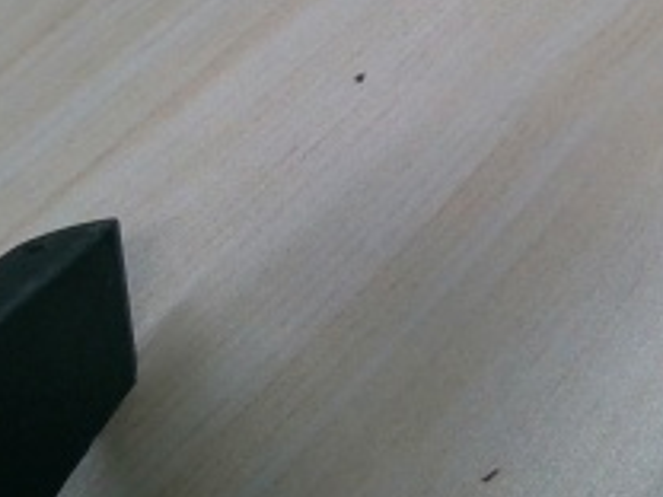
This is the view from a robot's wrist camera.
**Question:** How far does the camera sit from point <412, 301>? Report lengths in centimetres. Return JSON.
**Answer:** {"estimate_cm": 10.3}

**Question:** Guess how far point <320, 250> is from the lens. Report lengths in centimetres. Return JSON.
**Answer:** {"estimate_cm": 10.7}

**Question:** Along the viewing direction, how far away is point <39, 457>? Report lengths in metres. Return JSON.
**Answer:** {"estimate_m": 0.071}

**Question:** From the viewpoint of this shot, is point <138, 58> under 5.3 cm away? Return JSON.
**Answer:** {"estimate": false}

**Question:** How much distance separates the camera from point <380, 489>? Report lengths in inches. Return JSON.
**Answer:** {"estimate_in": 3.7}

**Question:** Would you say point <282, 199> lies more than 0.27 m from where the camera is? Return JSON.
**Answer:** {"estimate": false}

